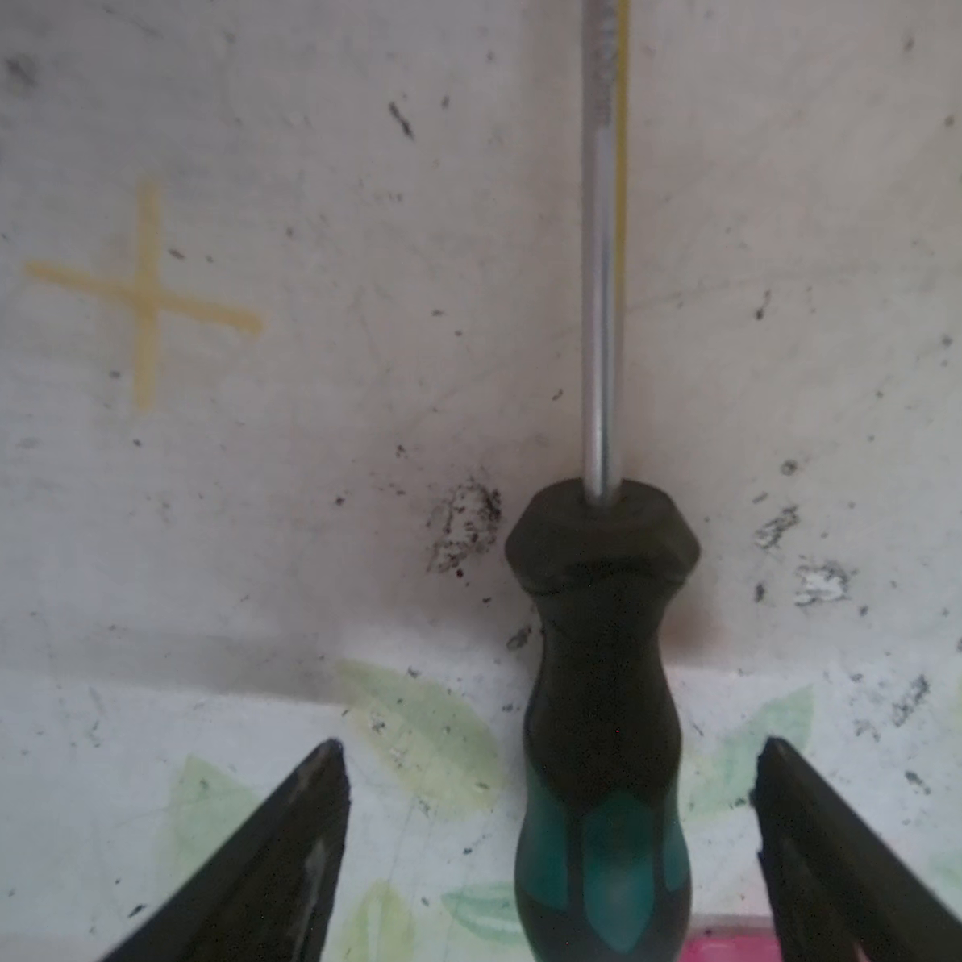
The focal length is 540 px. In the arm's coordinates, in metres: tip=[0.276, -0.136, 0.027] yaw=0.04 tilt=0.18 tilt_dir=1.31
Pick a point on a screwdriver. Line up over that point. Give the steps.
Screwdriver: pixel (576, 878)
Going straight down, the gripper lands at: (554, 783)
Error right in the picture ≈ 0.004 m
Error up in the picture ≈ -0.008 m
Picture right, in the arm's axes = (cos(yaw), sin(yaw)) = (cos(0.04), sin(0.04)) = (0.999, 0.040)
Picture up, in the arm's axes = (-sin(yaw), cos(yaw)) = (-0.040, 0.999)
Move = error right × picture right + error up × picture up = 0.004 × (0.999, 0.040) + (-0.008) × (-0.040, 0.999) = (0.004, -0.008) m
Goal = tip + move = (0.276, -0.136) + (0.004, -0.008) = (0.280, -0.144) m
Distance to move = √(0.004² + (-0.008)²) = 0.009 m
Lined up before the move (within 0.02 m)? 0.009 < 0.02, so yes
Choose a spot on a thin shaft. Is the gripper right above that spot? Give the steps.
Thin shaft: pixel (603, 146)
Going straight down, the gripper lands at: (554, 783)
Error right in the picture ≈ 0.009 m
Error up in the picture ≈ 0.095 m
Picture right, in the arm's axes = (cos(yaw), sin(yaw)) = (cos(0.04), sin(0.04)) = (0.999, 0.040)
Picture up, in the arm's axes = (-sin(yaw), cos(yaw)) = (-0.040, 0.999)
Move = error right × picture right + error up × picture up = 0.009 × (0.999, 0.040) + 0.095 × (-0.040, 0.999) = (0.005, 0.095) m
Goal = tip + move = (0.276, -0.136) + (0.005, 0.095) = (0.281, -0.041) m
Distance to move = √(0.005² + 0.095²) = 0.095 m
Lined up (within 0.02 m)? 0.095 ≥ 0.02, so no
